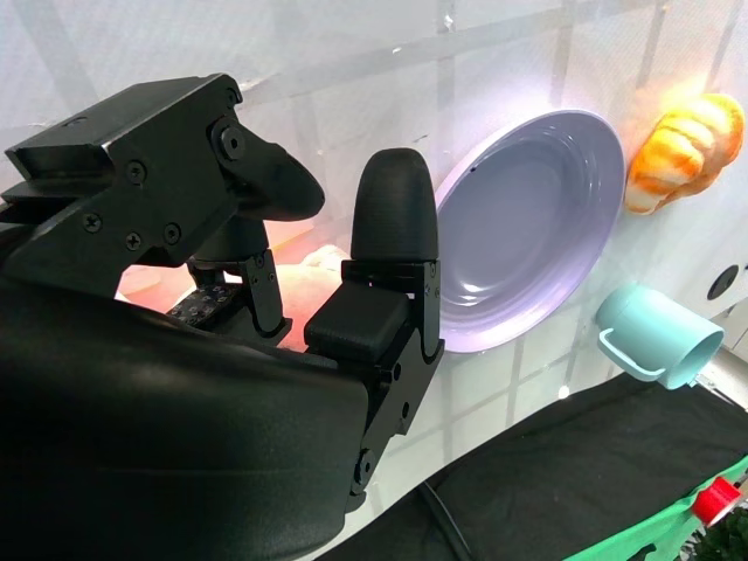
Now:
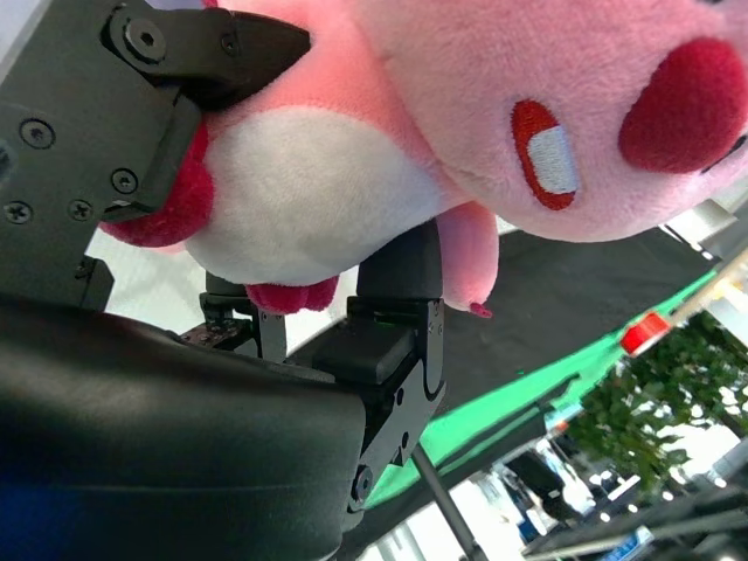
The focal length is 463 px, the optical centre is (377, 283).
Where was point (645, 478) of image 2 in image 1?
out of view
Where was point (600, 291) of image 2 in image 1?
[664, 453]
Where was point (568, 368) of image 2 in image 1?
[643, 537]
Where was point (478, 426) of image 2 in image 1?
out of view
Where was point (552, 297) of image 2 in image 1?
[617, 458]
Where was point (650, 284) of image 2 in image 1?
[713, 448]
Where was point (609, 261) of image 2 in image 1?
[667, 423]
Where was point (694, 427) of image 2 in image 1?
out of view
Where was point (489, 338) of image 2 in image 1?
[561, 498]
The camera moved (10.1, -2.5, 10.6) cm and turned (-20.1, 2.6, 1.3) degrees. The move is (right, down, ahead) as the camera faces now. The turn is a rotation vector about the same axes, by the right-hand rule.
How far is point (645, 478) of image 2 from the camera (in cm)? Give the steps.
In image 1: out of view, so can't triangulate
Estimated depth ≈ 361.5 cm
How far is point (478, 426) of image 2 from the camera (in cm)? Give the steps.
In image 1: out of view, so can't triangulate
Estimated depth ≈ 88.7 cm
